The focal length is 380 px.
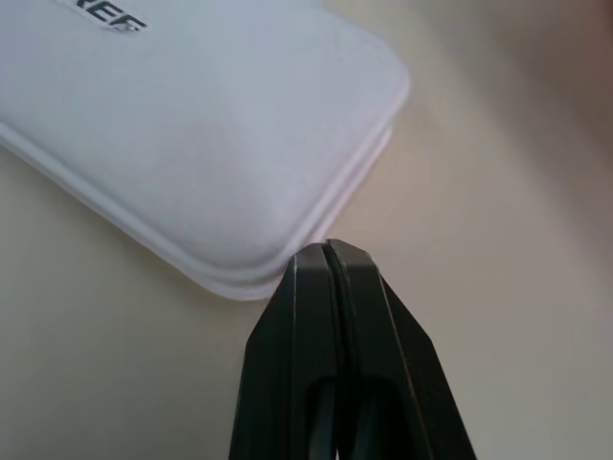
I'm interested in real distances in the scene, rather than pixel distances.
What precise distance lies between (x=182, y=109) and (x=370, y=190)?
5.6 centimetres

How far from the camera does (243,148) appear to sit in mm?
97

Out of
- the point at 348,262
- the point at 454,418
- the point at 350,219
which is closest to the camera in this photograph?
the point at 454,418

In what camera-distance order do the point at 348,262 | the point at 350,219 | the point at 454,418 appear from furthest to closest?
the point at 350,219 > the point at 348,262 > the point at 454,418

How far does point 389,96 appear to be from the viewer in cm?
11.6

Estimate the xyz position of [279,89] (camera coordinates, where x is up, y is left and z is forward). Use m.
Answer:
(0.040, 0.006, 0.108)

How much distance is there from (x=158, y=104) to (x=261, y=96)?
28 mm

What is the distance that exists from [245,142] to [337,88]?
0.035 metres

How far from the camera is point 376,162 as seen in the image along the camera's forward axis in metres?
0.114

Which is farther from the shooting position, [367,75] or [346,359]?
[367,75]

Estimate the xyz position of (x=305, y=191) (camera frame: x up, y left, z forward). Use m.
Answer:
(0.010, -0.001, 0.095)

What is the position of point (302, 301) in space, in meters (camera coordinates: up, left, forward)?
(-0.012, 0.000, 0.066)

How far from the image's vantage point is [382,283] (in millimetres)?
71

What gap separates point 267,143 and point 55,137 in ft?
0.175

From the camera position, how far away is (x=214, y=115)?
10.1 cm

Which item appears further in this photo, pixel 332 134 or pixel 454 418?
pixel 332 134

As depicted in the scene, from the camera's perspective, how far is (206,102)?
4.04 inches

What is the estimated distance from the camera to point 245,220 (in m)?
0.089

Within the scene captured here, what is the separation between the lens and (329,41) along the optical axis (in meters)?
0.121

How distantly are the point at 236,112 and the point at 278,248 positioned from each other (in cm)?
4.1

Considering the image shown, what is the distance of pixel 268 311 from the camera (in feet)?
0.228

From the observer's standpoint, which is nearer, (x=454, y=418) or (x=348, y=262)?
(x=454, y=418)

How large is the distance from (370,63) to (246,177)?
0.198 ft
